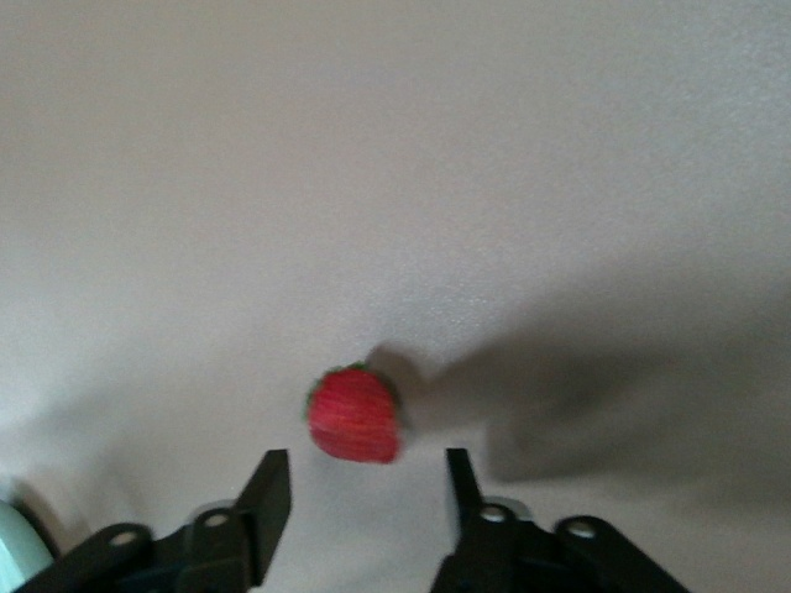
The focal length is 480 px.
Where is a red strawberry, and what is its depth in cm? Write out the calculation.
Location: (352, 423)
Opposite edges: (352, 365), (352, 460)
Size in pixels = 460 − 365 = 95 px
Real size ≈ 3.4 cm
Depth = focal length × real size ÷ size in pixels = 480 × 3.4 ÷ 95 = 17.2 cm
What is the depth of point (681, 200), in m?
0.116
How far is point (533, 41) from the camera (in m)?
0.127
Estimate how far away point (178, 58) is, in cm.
19.5
